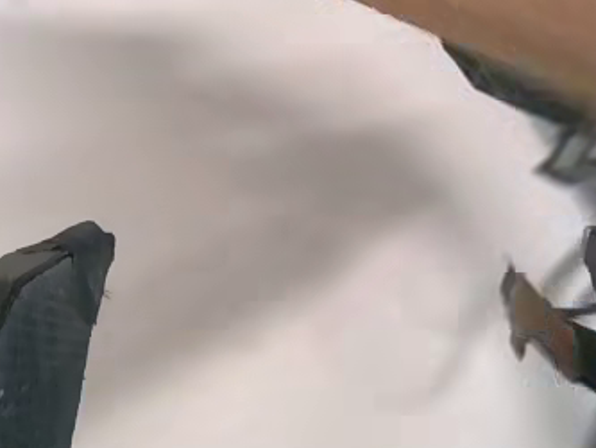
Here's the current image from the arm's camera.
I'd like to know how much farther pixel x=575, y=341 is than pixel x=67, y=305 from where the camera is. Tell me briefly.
Subtracting the depth of pixel x=67, y=305 from that of pixel x=575, y=341 gives 21 millimeters.
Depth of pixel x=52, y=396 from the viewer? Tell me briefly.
The estimated depth of pixel x=52, y=396 from the camera is 82 millimeters.
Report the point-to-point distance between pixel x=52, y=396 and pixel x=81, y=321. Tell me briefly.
Going straight from pixel x=52, y=396 to pixel x=81, y=321 covers 13 millimeters.
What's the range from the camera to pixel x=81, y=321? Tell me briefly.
Seen from the camera, pixel x=81, y=321 lies at a depth of 93 millimeters.
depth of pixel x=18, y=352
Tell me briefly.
Relative to the camera, pixel x=18, y=352 sits at a depth of 72 millimeters.
